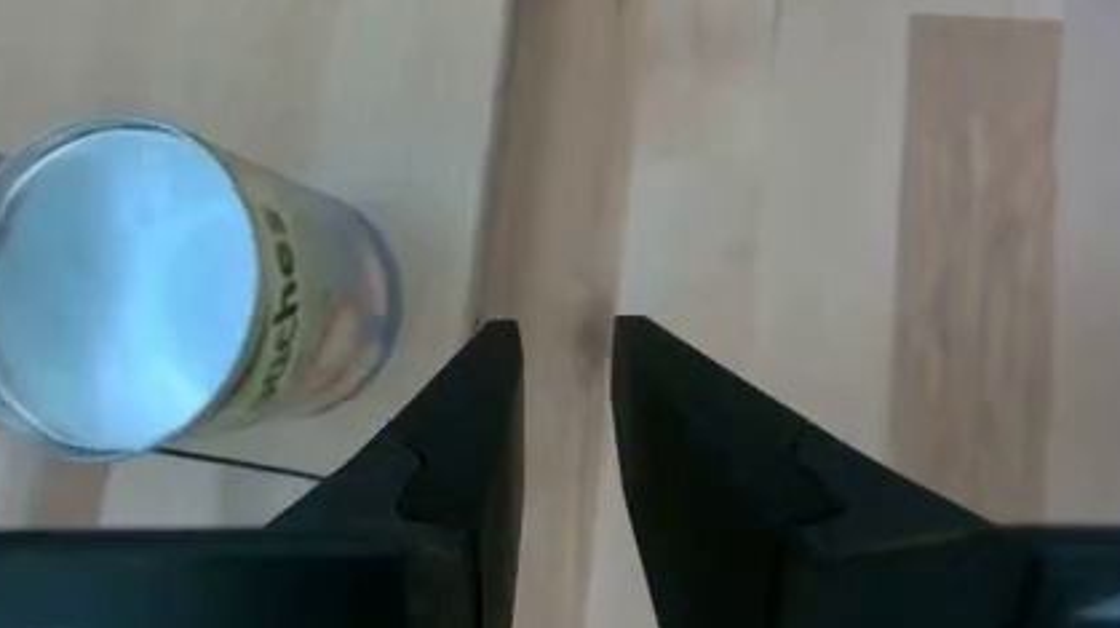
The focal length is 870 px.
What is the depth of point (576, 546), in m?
0.28
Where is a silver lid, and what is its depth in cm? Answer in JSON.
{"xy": [97, 305], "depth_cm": 17.1}
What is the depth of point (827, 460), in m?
0.07
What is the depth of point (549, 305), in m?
0.29
